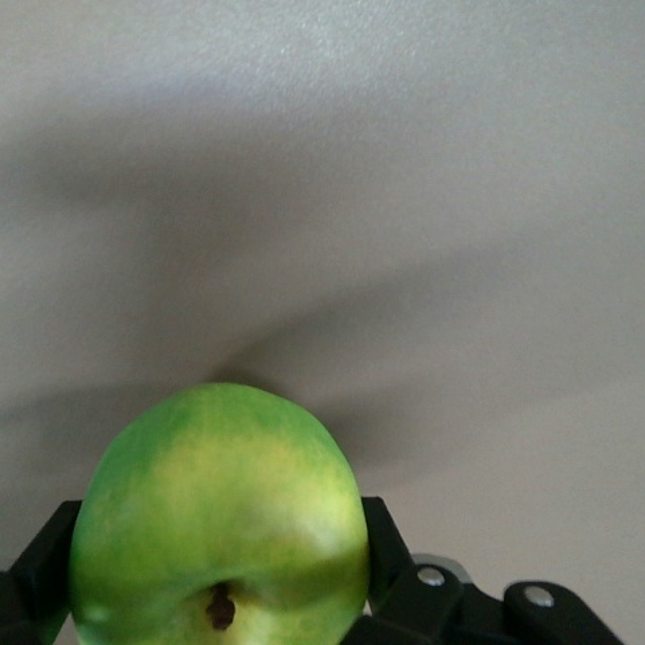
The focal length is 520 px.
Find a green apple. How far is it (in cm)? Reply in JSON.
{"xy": [222, 530], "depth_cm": 11.1}
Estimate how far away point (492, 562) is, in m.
0.222
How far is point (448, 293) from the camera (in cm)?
17.4
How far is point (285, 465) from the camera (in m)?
0.120
